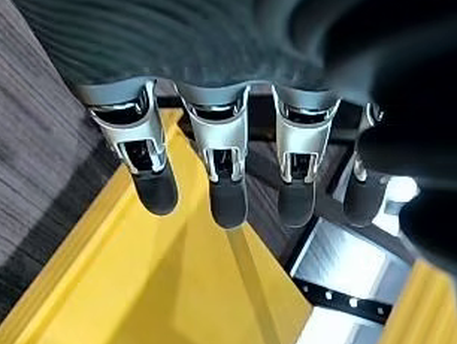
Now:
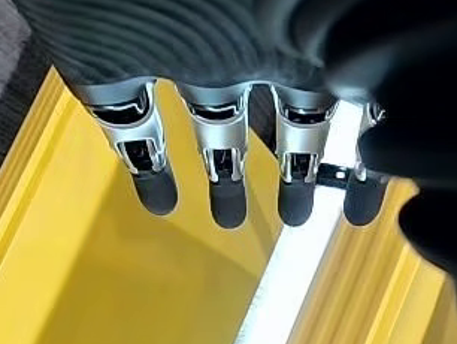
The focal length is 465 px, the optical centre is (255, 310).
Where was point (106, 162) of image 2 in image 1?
[137, 277]
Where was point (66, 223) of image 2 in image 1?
[88, 336]
